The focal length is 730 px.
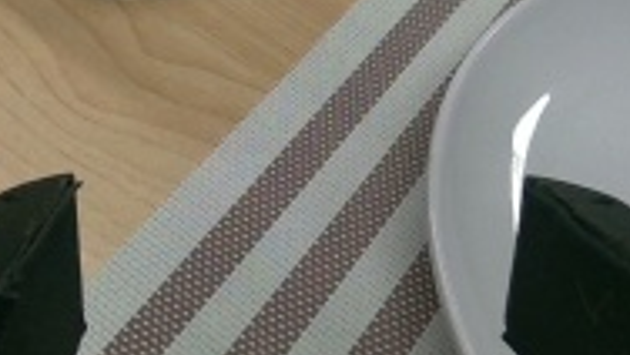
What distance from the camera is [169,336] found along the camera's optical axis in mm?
169

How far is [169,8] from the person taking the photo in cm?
22.3

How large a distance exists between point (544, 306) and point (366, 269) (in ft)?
0.302

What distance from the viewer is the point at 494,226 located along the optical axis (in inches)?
7.40

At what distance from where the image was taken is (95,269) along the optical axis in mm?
175

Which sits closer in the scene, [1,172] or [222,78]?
[1,172]

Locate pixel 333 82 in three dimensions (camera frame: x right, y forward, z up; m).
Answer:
(0.005, 0.216, 0.028)

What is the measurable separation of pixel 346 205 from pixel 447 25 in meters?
0.075

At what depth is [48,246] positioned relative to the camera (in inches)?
3.23

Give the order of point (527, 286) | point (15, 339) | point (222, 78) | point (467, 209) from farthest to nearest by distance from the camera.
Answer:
point (222, 78), point (467, 209), point (527, 286), point (15, 339)

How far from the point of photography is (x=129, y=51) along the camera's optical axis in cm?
21.1

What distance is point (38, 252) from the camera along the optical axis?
79 millimetres

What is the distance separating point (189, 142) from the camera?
19.8cm

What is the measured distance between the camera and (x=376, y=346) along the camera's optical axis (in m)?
0.176

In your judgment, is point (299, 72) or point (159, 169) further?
point (299, 72)

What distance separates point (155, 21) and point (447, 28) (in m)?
0.091

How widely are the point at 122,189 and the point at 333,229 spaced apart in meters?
0.056

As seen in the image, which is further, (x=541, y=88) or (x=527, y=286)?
(x=541, y=88)

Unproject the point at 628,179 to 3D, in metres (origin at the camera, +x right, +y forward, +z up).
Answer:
(0.083, 0.206, 0.000)

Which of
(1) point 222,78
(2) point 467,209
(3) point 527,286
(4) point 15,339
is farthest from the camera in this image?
(1) point 222,78

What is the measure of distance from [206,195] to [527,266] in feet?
0.354

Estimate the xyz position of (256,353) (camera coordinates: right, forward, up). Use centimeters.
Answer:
(-1.4, 17.0, -4.1)

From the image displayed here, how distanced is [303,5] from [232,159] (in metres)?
0.062
